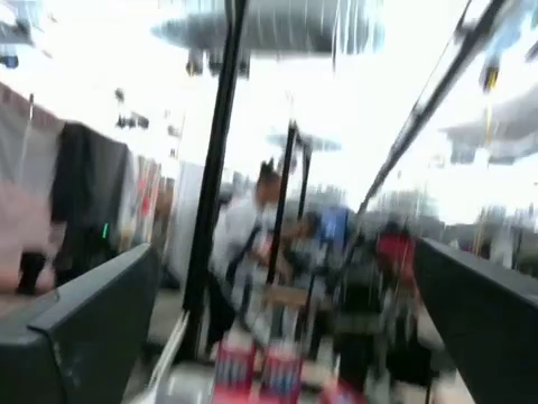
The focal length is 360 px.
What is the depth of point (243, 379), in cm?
60.0
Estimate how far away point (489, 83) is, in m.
2.728
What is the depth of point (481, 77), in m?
2.708
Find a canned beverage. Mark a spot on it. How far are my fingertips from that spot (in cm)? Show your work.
Where the fingertips would meet: at (284, 263), depth ≈ 10.9 cm
Canned beverage: at (285, 359), depth ≈ 58.9 cm
Forward = object depth − fingertip depth = 58.9 − 10.9 = 48.0 cm
Right of the fingertips ≈ 4.7 cm
Down from the fingertips ≈ 23.8 cm
Straight-line distance = √(forward² + right² + down²) = √(48.0² + 4.7² + 23.8²) = 53.8 cm
